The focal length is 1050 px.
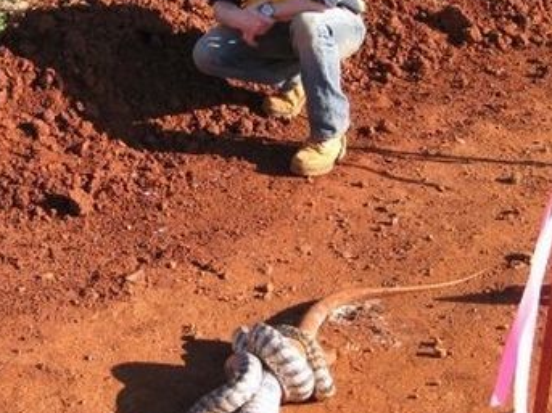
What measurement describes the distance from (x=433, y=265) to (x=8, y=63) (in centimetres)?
241

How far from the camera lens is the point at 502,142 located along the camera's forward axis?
5.52 meters

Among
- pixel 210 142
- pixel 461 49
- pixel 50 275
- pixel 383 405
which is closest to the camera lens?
pixel 383 405

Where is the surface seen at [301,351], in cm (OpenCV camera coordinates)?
(9, 51, 379)

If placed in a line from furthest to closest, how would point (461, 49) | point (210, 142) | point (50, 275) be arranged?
point (461, 49)
point (210, 142)
point (50, 275)

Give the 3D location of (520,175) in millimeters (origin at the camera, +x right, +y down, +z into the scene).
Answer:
(1192, -152, 5191)

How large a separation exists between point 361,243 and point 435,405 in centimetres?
109

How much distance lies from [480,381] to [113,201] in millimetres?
1974

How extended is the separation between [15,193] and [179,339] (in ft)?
4.25

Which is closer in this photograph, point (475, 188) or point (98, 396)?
point (98, 396)

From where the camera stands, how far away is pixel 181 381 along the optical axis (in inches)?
153

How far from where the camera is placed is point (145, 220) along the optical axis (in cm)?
484

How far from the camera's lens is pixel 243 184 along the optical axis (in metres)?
5.13

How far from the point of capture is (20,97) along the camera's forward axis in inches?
208

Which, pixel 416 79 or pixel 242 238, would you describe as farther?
pixel 416 79

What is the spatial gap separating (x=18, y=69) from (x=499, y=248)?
2561mm

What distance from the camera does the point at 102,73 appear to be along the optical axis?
18.2 ft

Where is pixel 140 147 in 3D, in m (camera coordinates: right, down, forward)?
(-0.69, -0.30, 5.33)

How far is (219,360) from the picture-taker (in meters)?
3.98

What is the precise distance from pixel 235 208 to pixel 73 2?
2.11m

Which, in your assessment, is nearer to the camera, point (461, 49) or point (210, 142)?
point (210, 142)

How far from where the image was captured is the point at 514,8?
703 centimetres

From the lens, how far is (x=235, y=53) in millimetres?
5363
